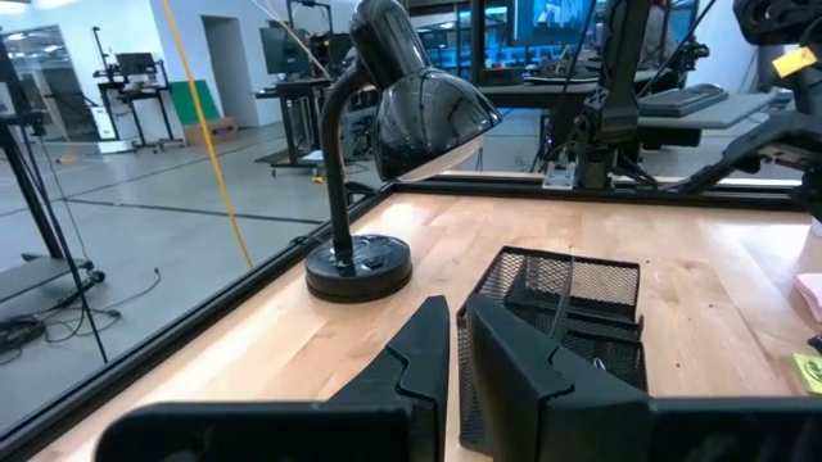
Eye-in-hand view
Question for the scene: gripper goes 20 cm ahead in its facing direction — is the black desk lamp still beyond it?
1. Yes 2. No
1. Yes
